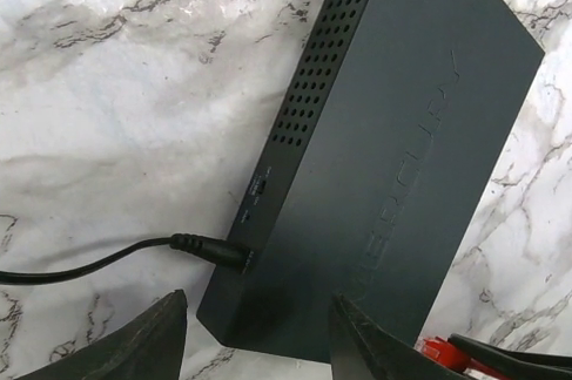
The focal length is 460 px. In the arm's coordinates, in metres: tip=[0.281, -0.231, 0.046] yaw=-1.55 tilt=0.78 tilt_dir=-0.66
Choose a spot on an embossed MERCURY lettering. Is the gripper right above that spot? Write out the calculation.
Embossed MERCURY lettering: pixel (405, 180)
Going straight down, the gripper lands at: (245, 299)
Offset right in the picture ~ 0.070 m
Offset up in the picture ~ 0.036 m
Picture right, in the arm's axes = (cos(yaw), sin(yaw)) = (cos(-1.55), sin(-1.55)) = (0.021, -1.000)
Picture up, in the arm's axes = (-sin(yaw), cos(yaw)) = (1.000, 0.021)
Move = offset right * picture right + offset up * picture up = 0.070 * (0.021, -1.000) + 0.036 * (1.000, 0.021) = (0.037, -0.069) m
Target = tip + move = (0.281, -0.231) + (0.037, -0.069) = (0.318, -0.300) m
Distance to move = sqrt(0.037**2 + (-0.069)**2) = 0.078 m
Lined up (within 0.02 m)? 0.078 >= 0.02, so no
